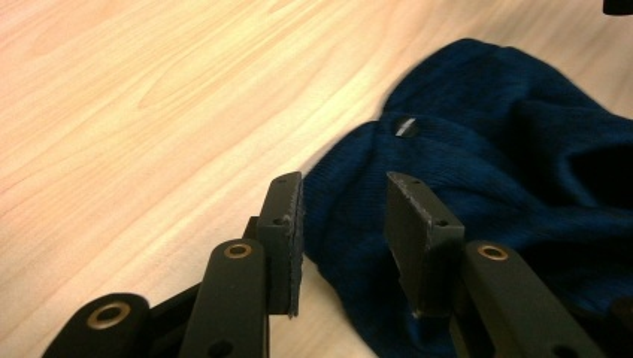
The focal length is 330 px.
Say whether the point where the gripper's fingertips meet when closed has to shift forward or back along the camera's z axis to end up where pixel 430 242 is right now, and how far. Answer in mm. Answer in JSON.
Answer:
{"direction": "back", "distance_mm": 42}

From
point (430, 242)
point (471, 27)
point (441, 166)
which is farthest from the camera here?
point (471, 27)

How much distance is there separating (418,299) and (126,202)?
5.62 inches

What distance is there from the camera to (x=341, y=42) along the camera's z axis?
20.2cm

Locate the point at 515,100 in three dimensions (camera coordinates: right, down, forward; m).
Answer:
(0.099, -0.039, 0.160)

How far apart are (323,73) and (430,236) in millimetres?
144

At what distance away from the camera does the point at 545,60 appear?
21.2 cm

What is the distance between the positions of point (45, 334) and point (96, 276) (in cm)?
2.8

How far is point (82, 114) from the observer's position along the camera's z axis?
0.17 metres

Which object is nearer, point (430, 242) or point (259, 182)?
point (430, 242)

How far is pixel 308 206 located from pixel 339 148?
0.114 feet

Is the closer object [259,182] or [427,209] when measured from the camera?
[427,209]

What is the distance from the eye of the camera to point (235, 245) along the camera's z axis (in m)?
0.07

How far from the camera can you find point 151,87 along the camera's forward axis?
180mm

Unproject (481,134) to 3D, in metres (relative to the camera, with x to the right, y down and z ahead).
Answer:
(0.081, -0.022, 0.159)

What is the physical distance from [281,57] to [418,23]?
0.314 feet

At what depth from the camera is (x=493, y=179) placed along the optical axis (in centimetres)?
13.0

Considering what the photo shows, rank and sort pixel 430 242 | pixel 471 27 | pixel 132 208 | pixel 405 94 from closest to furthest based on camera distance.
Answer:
pixel 430 242, pixel 132 208, pixel 405 94, pixel 471 27

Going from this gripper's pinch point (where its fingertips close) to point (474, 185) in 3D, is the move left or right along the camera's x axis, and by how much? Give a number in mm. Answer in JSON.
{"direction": "right", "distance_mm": 54}

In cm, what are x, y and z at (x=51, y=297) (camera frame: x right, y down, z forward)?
(-11.5, 5.1, 14.0)

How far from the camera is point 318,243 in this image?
14.2 cm

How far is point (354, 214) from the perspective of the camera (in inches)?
5.21

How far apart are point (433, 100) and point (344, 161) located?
0.06m

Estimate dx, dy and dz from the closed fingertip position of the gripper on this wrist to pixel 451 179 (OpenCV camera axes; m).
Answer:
(0.045, -0.007, 0.019)

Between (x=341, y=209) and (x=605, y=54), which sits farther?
(x=605, y=54)

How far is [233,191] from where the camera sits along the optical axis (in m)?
0.16

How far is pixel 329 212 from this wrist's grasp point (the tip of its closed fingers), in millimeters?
32
